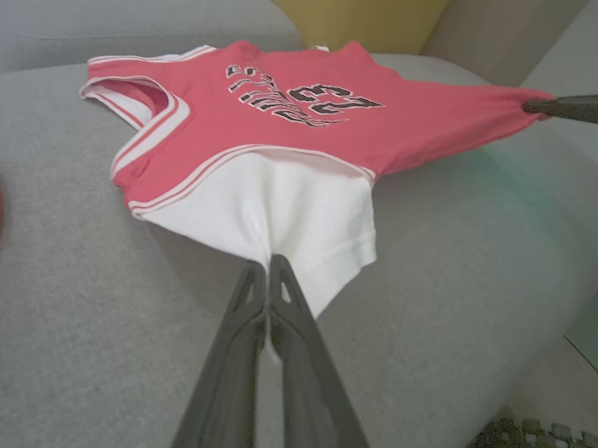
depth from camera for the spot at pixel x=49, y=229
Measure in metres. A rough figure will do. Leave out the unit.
0.18
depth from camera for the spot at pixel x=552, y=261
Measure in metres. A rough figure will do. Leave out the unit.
0.34
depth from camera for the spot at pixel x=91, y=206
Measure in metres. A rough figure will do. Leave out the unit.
0.20
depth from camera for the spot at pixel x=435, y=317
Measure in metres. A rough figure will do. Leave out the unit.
0.24
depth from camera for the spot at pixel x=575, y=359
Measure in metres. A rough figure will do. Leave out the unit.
0.71
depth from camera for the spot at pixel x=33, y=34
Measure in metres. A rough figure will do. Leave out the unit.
0.40
